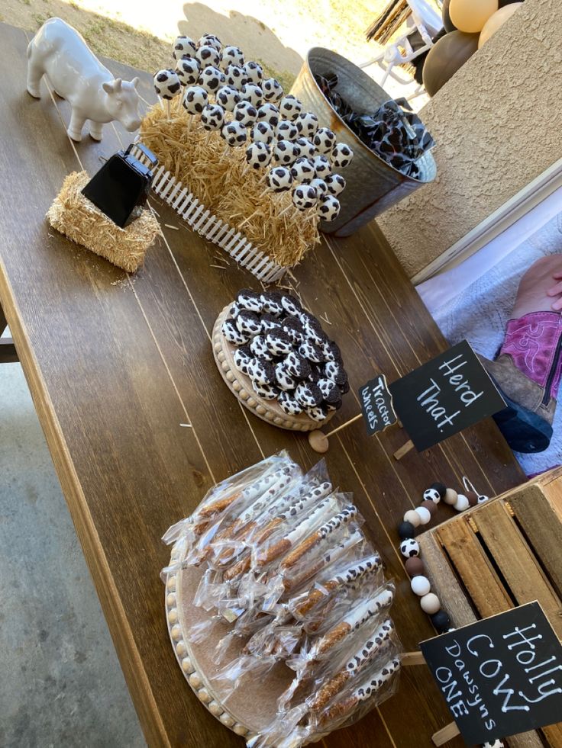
### the chocolate covered pretzel rod at x=353, y=666 or the wooden bead garland at x=415, y=549 nearer to camera
[A] the wooden bead garland
[B] the chocolate covered pretzel rod
[B] the chocolate covered pretzel rod

### Between the galvanized metal bucket at x=364, y=164 and the white ceramic cow figurine at x=79, y=81, what's closest to the camera?
[A] the galvanized metal bucket
[B] the white ceramic cow figurine
[B] the white ceramic cow figurine

### I'd like to know how much farther the spot at pixel x=373, y=362 is than the spot at pixel x=82, y=316 from where the camera is.
[A] 0.3 metres
[B] 0.1 metres
[A] 0.3 metres

### distance the white ceramic cow figurine at x=79, y=81 and the wooden bead garland at x=415, y=549
[A] 0.8 metres
[B] 0.4 metres
[A] 0.8 metres

### What's the depth of the spot at pixel x=145, y=335 in this frame?
[A] 1.2 metres
[B] 0.7 metres
[C] 0.4 metres
[D] 0.2 metres
[A] 1.2 metres

### Judging from the image, how far is the galvanized metal bucket at x=364, y=164 from the spot at pixel x=145, y=335?
0.5 metres

### depth of the spot at pixel x=250, y=106
[A] 11.7 metres
[B] 2.7 metres
[C] 5.6 metres
[D] 1.3 metres
[D] 1.3 metres

### How far is the spot at pixel x=82, y=316 from the chocolate covered pretzel rod at x=353, y=666?
[A] 0.4 metres
[B] 0.6 metres
[B] 0.6 metres

